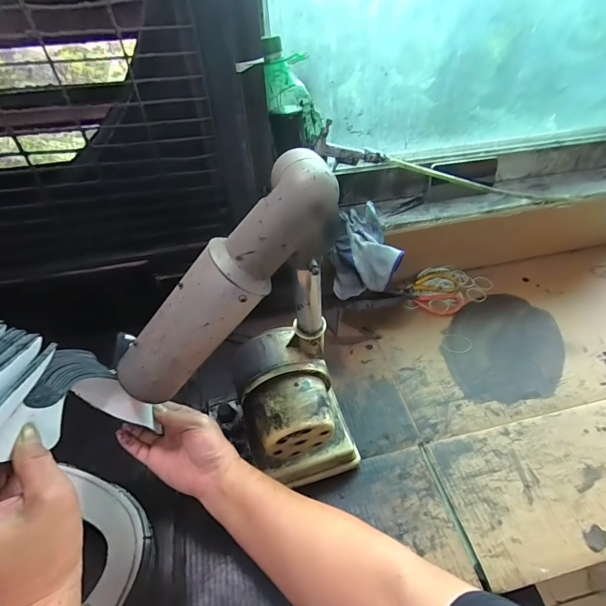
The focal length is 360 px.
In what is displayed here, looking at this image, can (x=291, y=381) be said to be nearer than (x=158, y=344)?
No

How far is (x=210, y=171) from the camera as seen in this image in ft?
1.834

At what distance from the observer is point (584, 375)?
66.3cm

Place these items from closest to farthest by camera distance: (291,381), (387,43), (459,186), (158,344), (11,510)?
(11,510)
(158,344)
(291,381)
(387,43)
(459,186)

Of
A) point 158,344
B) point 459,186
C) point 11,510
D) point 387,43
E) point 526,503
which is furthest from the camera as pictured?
point 459,186

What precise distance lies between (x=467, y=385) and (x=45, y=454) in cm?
61.8

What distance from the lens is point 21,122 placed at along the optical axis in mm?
471

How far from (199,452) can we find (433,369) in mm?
470

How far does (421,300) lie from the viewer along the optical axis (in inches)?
31.94

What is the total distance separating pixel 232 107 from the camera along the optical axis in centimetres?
48.9

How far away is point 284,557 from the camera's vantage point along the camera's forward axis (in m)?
0.329

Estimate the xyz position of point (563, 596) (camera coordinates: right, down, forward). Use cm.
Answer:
(73.0, 82.2, 101.4)

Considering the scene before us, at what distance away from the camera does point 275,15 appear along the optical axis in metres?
0.568

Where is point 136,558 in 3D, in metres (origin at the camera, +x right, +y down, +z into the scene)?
(-0.203, 0.311, 0.441)

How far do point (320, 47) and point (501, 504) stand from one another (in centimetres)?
76.7

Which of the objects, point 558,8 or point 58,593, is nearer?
point 58,593

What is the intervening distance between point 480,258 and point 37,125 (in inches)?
35.44

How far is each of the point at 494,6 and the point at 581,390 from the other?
0.680 meters

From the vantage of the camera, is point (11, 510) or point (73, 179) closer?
point (11, 510)

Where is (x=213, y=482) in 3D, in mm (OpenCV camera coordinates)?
(-94, 188, 381)

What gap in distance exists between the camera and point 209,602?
458 mm

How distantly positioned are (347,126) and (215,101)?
1.004ft

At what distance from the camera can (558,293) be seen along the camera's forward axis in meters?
0.814
